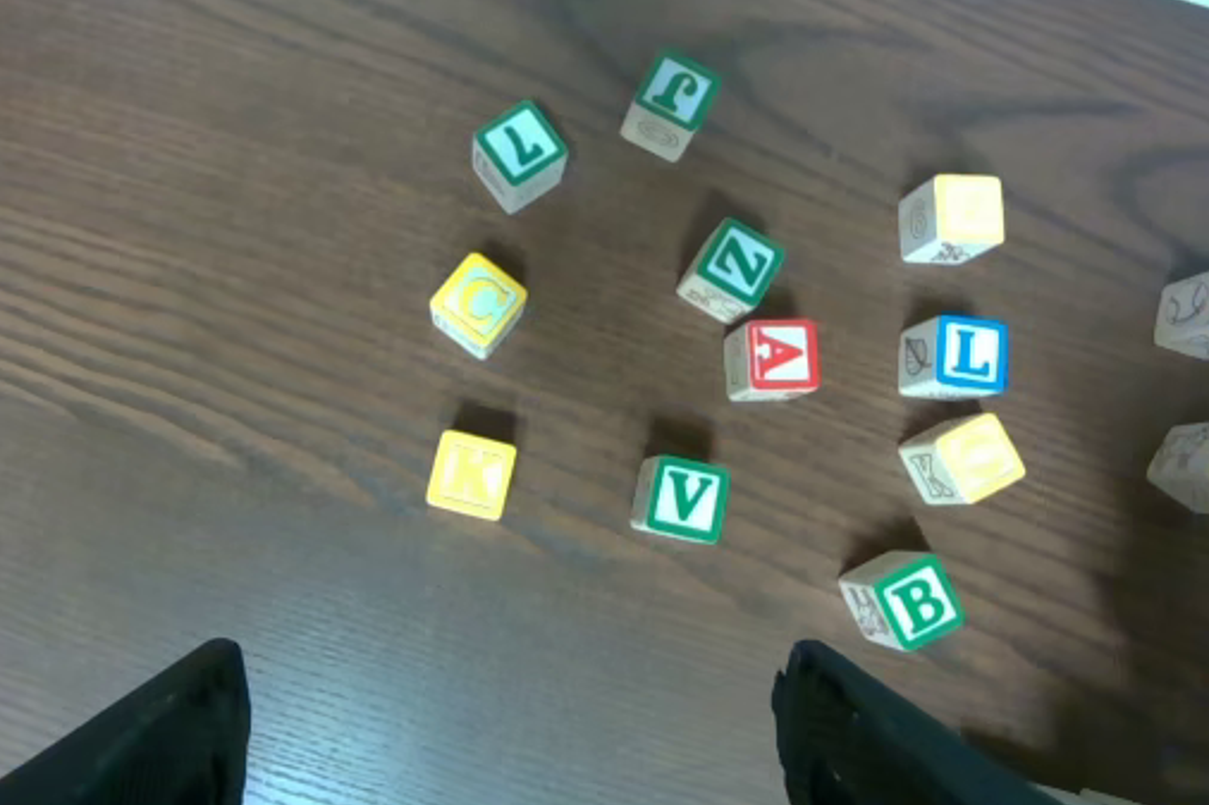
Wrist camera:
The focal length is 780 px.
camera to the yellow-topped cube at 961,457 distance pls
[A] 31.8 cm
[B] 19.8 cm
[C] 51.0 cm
A

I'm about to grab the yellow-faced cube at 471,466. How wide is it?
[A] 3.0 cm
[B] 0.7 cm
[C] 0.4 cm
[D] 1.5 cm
A

